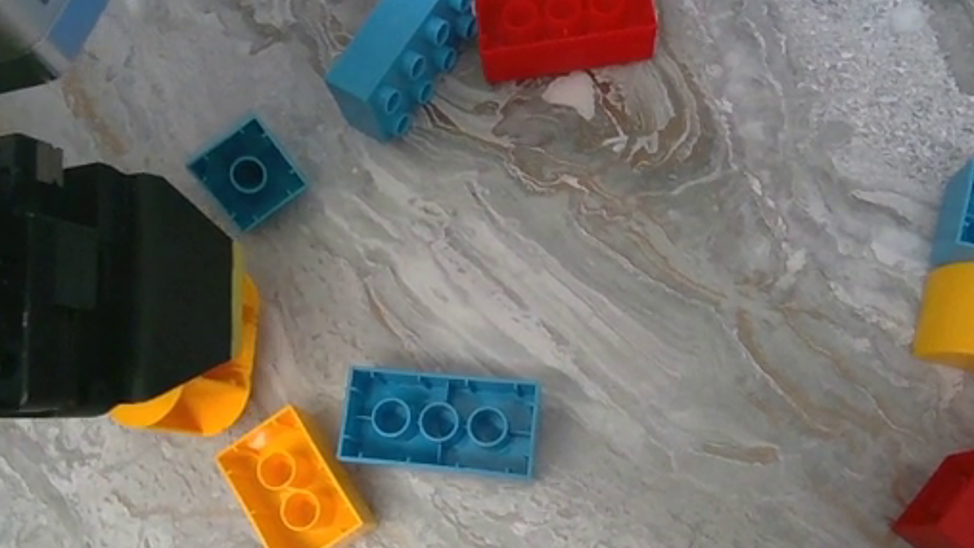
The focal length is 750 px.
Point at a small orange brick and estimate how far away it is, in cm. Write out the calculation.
Location: (292, 489)
Edge pixels: (249, 519), (334, 462)
Size in the image = √((334 - 249)² + (519 - 462)²) = 102 px
Real size ≈ 3.5 cm
Depth = focal length · real size / size in the image = 750 · 3.5 / 102 = 25.7 cm
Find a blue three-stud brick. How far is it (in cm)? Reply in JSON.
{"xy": [441, 422], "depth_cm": 24.8}
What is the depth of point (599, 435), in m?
0.26
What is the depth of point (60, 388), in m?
0.16
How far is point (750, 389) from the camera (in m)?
0.26
